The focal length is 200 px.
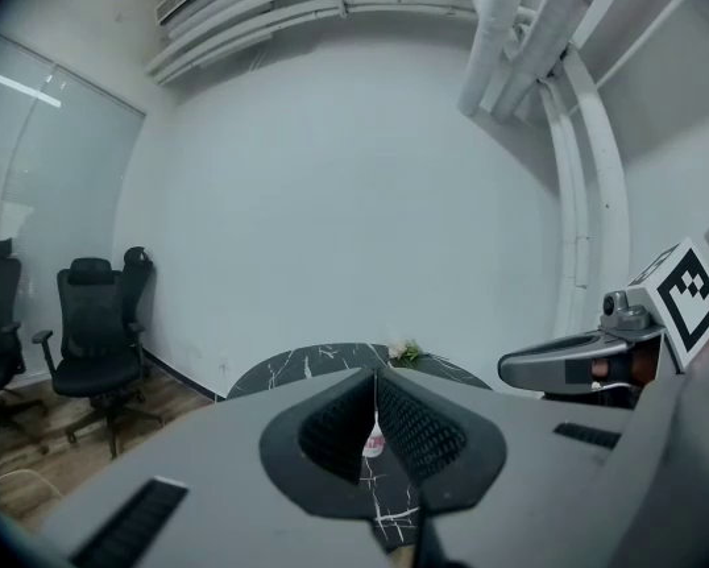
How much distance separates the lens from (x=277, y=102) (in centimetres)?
106.3

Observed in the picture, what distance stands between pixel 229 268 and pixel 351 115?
1.20 m

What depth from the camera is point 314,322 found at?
106.2 centimetres

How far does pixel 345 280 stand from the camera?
100.3 centimetres

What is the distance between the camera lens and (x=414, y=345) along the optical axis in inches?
32.97

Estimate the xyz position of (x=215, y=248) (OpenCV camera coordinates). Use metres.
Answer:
(-0.957, -0.232, 1.229)

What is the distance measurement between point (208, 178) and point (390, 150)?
1336 millimetres

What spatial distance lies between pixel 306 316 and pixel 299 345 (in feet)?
0.58

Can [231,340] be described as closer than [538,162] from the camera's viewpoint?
No

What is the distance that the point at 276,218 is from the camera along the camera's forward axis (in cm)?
108.7

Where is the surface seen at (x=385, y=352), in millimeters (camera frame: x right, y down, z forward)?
(137, 314, 879)

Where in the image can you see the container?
(372, 442)

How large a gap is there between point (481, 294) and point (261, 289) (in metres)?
1.19

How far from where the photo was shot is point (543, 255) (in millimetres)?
752

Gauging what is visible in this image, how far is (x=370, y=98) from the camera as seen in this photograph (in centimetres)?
91.2

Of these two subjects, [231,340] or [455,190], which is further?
[231,340]

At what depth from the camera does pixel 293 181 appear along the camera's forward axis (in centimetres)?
104.9
